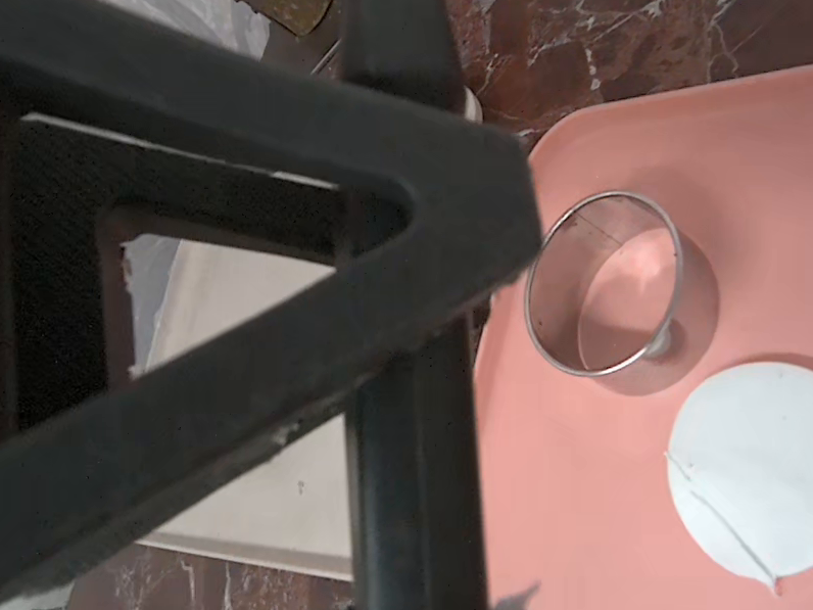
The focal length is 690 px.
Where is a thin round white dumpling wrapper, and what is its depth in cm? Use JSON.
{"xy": [768, 465], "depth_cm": 22.9}
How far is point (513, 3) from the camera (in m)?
0.43
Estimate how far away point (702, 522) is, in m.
0.24
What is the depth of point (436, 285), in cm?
7.5
